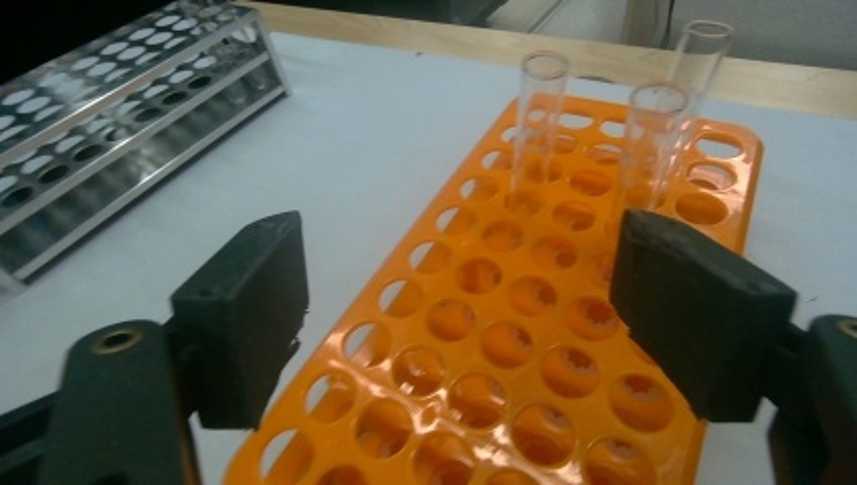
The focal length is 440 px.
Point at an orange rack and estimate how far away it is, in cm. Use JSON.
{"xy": [478, 378], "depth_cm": 14.7}
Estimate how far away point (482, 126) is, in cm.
31.9
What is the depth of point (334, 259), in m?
0.255
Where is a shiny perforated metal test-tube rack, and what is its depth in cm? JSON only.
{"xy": [112, 114], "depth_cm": 30.0}
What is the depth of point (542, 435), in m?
0.134
